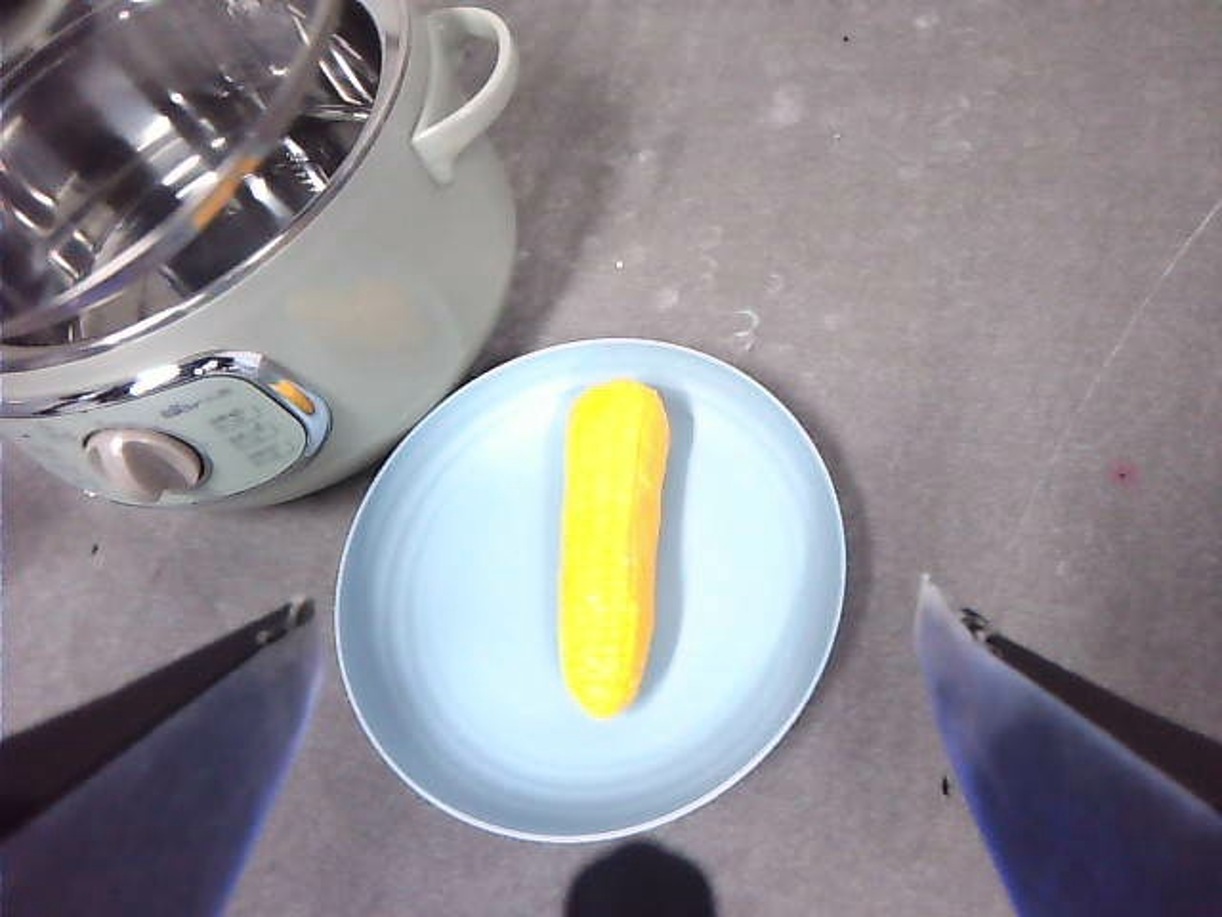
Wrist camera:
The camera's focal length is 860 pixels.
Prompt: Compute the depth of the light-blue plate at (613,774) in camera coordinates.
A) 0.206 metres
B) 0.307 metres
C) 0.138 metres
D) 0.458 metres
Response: B

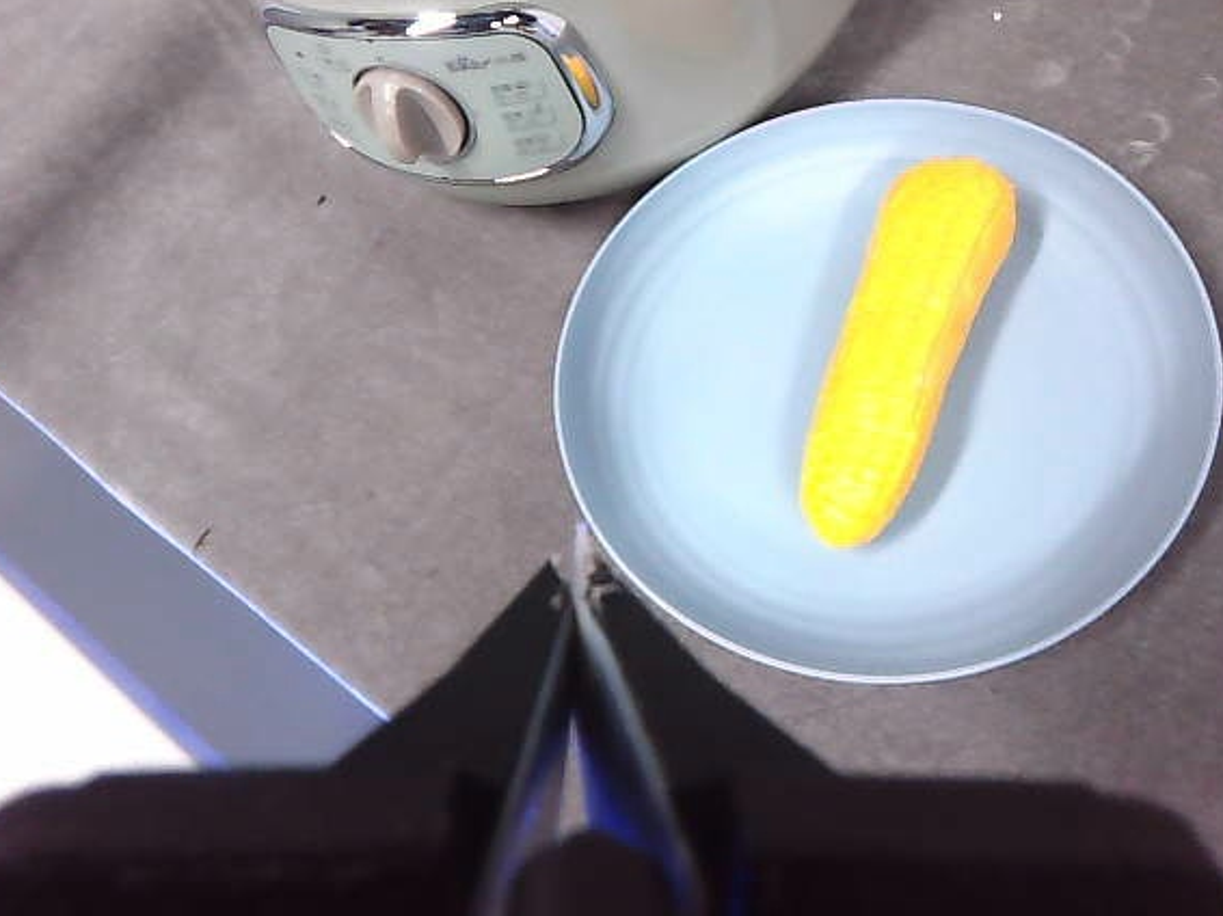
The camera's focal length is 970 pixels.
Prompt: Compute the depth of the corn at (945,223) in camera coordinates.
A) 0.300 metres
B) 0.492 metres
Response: A

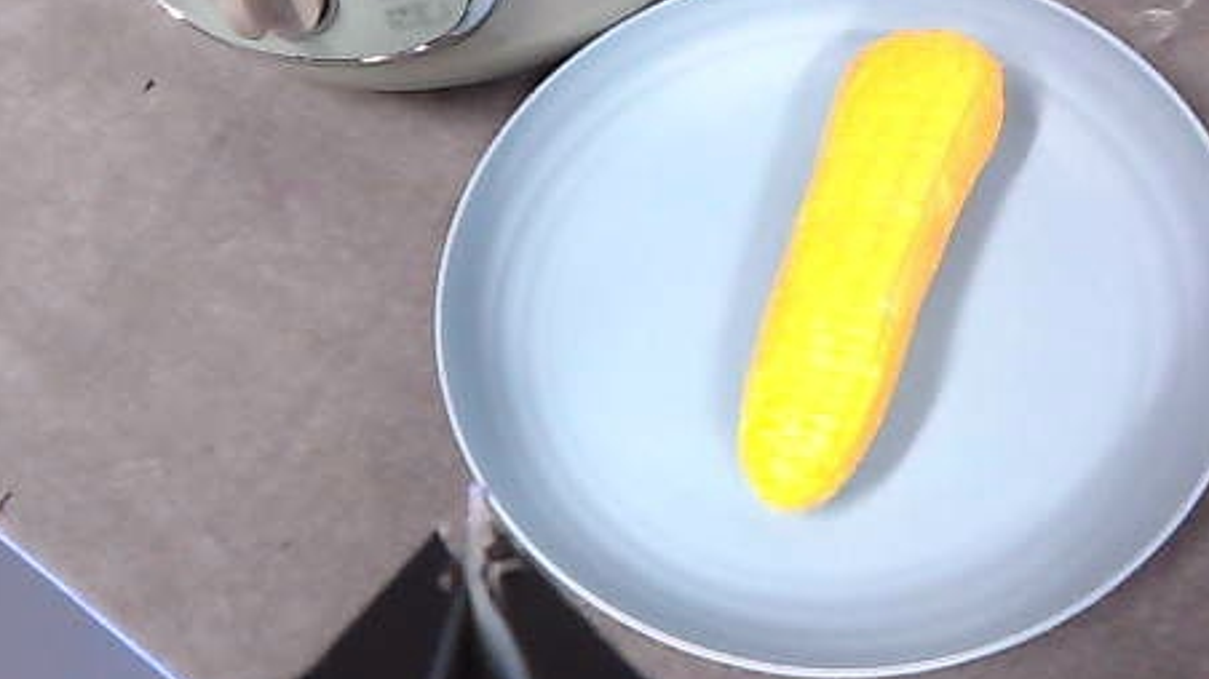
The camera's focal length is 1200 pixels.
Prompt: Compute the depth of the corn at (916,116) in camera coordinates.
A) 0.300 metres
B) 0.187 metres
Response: A

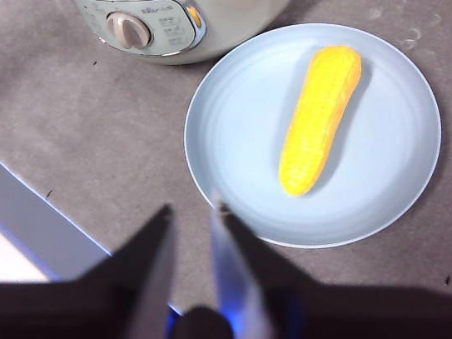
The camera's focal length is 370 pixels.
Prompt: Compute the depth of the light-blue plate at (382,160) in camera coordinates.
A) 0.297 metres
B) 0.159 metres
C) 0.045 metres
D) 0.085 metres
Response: A

